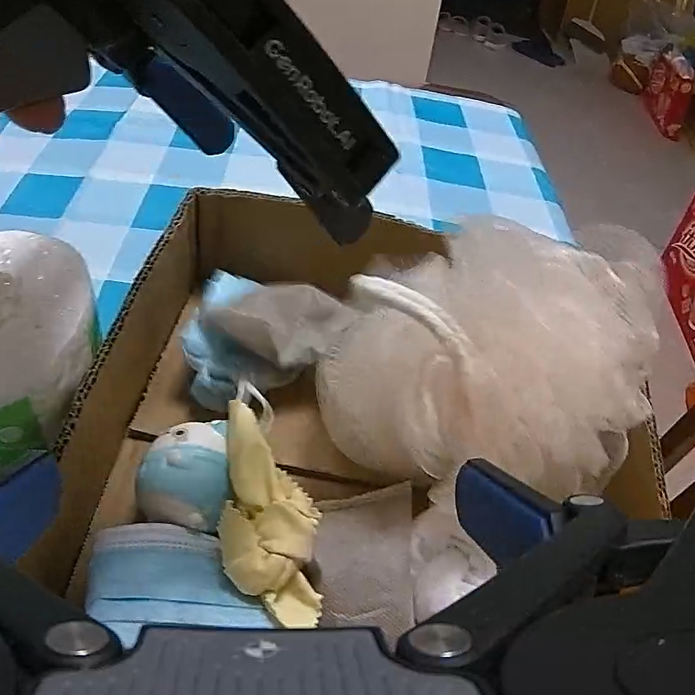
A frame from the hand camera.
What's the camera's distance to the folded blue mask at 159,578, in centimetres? 21.3 centimetres
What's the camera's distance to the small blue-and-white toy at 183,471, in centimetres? 24.1 centimetres
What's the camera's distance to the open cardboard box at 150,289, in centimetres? 30.1 centimetres
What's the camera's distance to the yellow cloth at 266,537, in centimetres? 21.6 centimetres
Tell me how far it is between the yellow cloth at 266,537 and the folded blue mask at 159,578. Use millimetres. 43 millimetres
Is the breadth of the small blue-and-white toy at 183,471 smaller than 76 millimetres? yes
